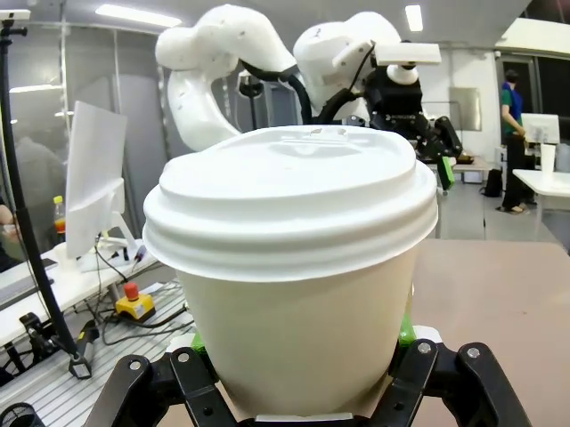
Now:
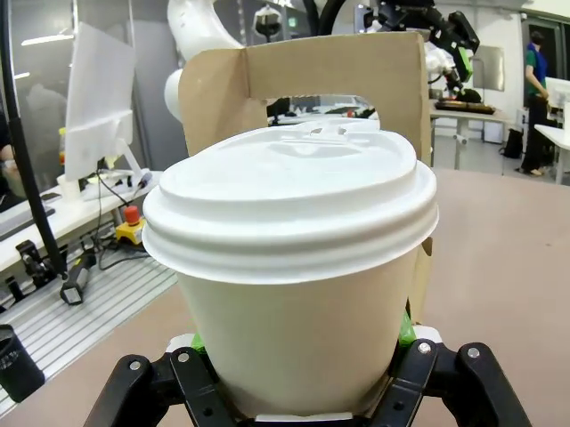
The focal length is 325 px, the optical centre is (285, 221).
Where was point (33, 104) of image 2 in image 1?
[21, 157]
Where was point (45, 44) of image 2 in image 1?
[34, 97]
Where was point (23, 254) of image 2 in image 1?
[28, 328]
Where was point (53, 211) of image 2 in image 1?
[52, 281]
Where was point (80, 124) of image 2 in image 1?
[80, 201]
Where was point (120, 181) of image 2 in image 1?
[116, 254]
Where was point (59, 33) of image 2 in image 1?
[46, 83]
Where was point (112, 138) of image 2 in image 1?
[108, 212]
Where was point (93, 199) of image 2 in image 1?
[92, 271]
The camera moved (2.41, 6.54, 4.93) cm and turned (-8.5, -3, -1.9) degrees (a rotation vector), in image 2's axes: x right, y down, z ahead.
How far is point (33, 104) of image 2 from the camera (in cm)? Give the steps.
Same point in image 1: (21, 157)
Lens distortion: too large to triangulate
Depth by eye ≈ 192.0 cm
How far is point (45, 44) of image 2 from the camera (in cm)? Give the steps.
Same point in image 1: (34, 97)
Lens distortion: too large to triangulate
Depth by eye ≈ 185.7 cm
